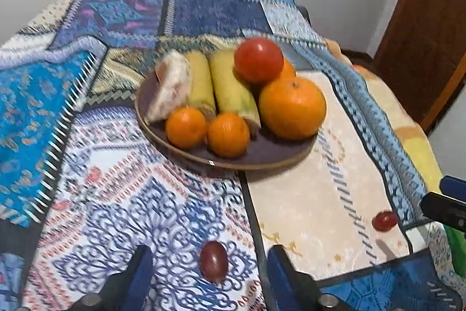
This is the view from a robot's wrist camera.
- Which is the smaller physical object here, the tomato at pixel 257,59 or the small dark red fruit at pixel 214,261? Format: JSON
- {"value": "small dark red fruit"}
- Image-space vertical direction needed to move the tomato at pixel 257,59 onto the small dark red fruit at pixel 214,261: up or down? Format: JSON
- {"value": "down"}
